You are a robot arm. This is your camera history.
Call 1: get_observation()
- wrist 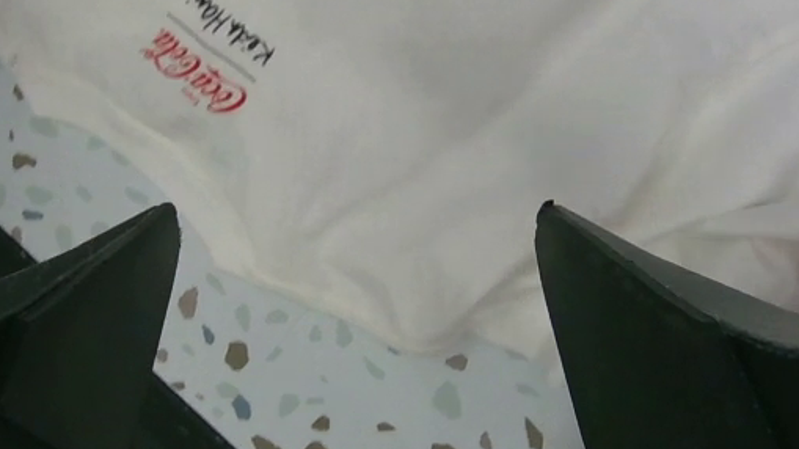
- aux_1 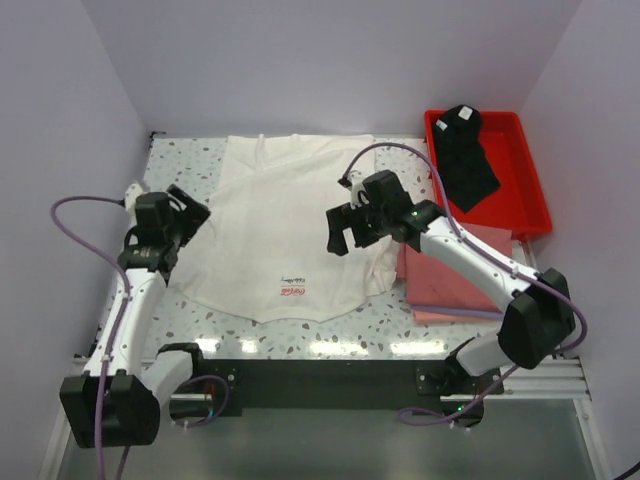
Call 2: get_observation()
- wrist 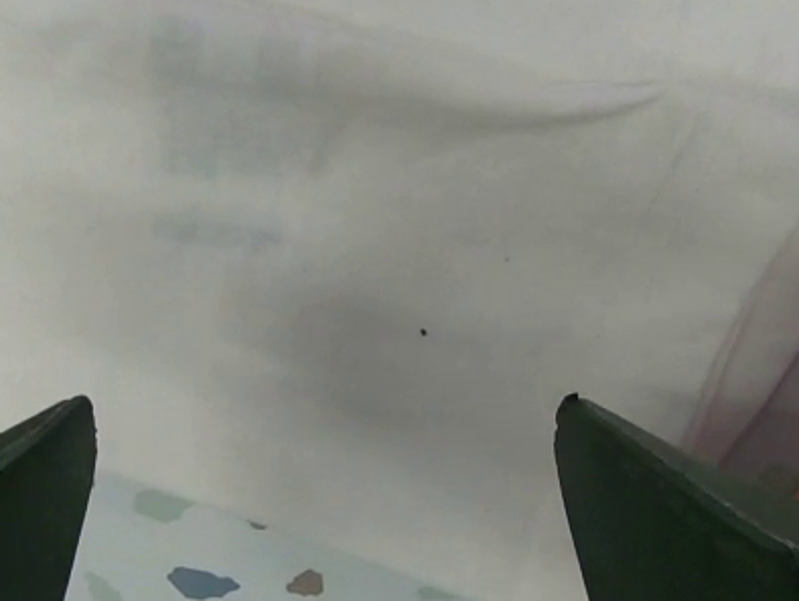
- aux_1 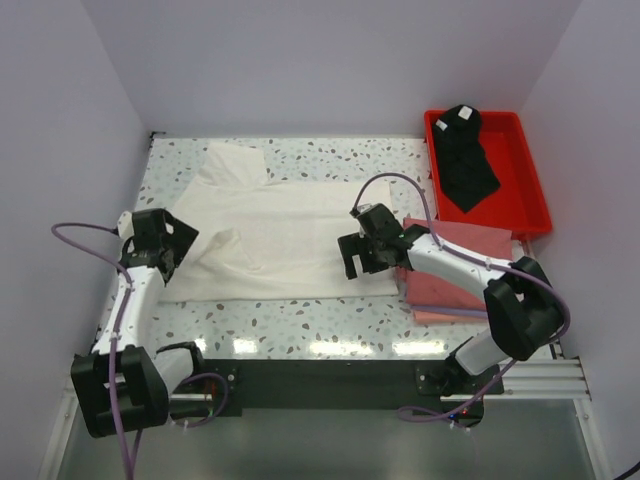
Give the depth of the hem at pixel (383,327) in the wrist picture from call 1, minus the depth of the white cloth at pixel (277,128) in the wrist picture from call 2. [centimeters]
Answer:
14.5
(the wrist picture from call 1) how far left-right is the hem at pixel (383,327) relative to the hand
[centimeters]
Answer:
1.3 right
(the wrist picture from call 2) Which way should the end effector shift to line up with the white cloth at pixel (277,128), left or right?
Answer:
left
